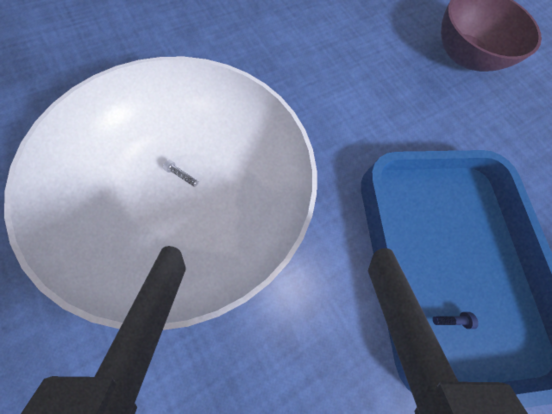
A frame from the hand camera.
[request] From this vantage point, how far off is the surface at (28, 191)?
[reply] 15.1 centimeters.
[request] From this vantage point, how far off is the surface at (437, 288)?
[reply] 19.3 centimeters.
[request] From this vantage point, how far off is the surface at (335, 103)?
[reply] 24.5 centimeters.
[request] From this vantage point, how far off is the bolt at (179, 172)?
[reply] 19.4 centimeters.
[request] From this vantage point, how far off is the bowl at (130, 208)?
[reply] 18.9 centimeters.
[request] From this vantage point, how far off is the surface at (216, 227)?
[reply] 19.1 centimeters.
